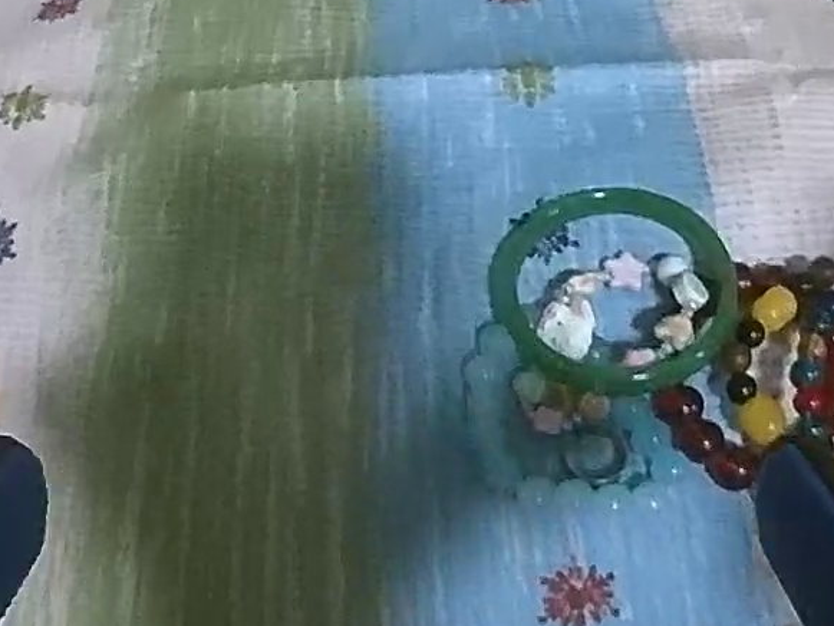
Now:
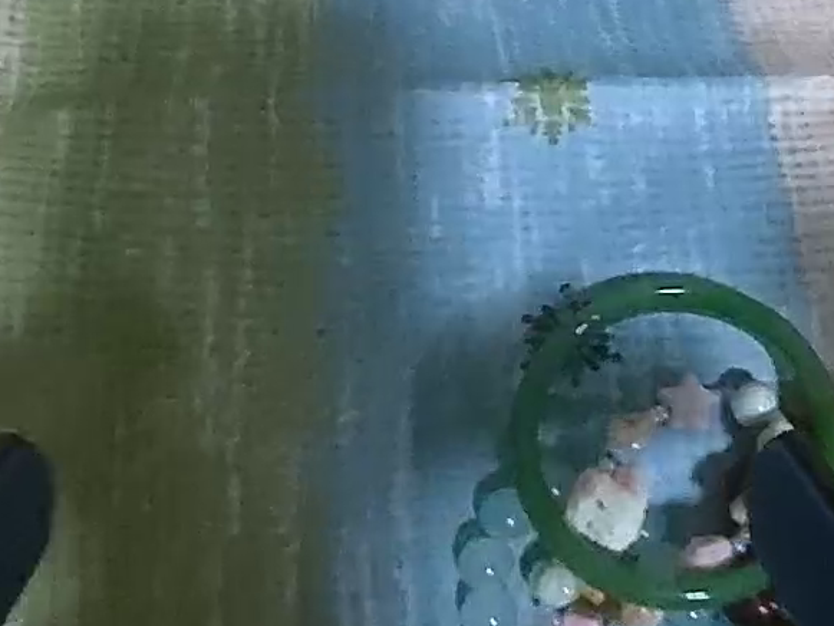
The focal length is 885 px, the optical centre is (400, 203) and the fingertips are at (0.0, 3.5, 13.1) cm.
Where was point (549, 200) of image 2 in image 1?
[527, 143]
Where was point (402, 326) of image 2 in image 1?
[426, 223]
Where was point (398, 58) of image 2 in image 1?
[424, 57]
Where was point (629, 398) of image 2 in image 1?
[583, 266]
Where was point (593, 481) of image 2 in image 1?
[554, 310]
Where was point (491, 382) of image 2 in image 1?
[487, 257]
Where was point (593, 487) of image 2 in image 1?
[554, 313]
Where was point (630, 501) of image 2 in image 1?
[582, 323]
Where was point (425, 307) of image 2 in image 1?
[442, 211]
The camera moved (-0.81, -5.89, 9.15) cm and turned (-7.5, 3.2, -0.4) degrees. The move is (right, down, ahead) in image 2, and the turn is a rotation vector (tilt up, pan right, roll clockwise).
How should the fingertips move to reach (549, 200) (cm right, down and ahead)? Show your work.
Same point in image 1: (527, 143)
Lens distortion: small
Corrected for the turn = (527, 143) rotated by (7.5, -3.2, 0.4) degrees = (479, 26)
Disparity in y = 26 - 200 = -174 px
Pixels from centre = 26 - 203 = -177 px
Depth = (focal length × move down - pixels from centre × move ahead) / disparity = (885 × (-5.89) - (-177) × 9.15) / (-174) = (-5212.65 - (-1619.55)) / (-174) = -3593.1 / (-174) = 20.6 cm
Right of the camera = (x - centre x) × depth / focal length = (549 - 400) × 20.6 / 885 = 3.5 cm
Down from the camera = (y - centre y) × depth / focal length = (200 - 203) × 20.6 / 885 = -0.1 cm
From the fingertips = (right, down, depth) - fingertips = (3.5, -0.1, 20.6) - (0.0, 3.5, 13.1) = (3.5, -3.6, 7.5) cm
If I closed now, would that point be between the fingertips? no
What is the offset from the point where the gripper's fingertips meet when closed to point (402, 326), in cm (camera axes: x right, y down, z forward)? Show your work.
Same point in image 1: (426, 223)
Lens distortion: small
Corrected for the turn = (426, 223) rotated by (7.5, -3.2, 0.4) degrees = (377, 107)
Disparity in y = 107 - 326 = -219 px
Pixels from centre = 107 - 203 = -96 px
Depth = (focal length × move down - pixels from centre × move ahead) / disparity = (885 × (-5.89) - (-96) × 9.15) / (-219) = (-5212.65 - (-878.4)) / (-219) = -4334.25 / (-219) = 19.8 cm
Right of the camera = (x - centre x) × depth / focal length = (402 - 400) × 19.8 / 885 = 0.0 cm
Down from the camera = (y - centre y) × depth / focal length = (326 - 203) × 19.8 / 885 = 2.8 cm
From the fingertips = (right, down, depth) - fingertips = (0.0, 2.8, 19.8) - (0.0, 3.5, 13.1) = (0.0, -0.7, 6.7) cm
If I closed now, would that point be between the fingertips? no
